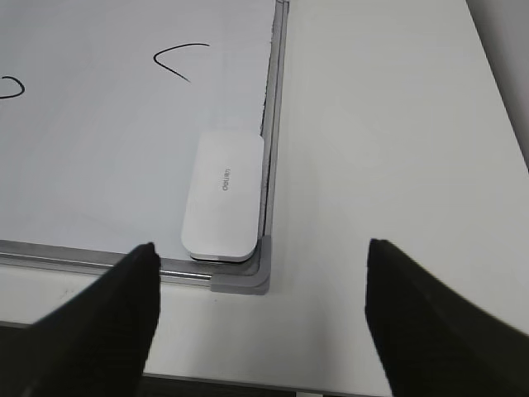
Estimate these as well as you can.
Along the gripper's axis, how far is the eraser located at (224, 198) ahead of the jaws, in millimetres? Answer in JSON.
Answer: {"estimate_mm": 203}
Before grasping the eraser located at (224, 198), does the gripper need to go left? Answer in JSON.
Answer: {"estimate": true}
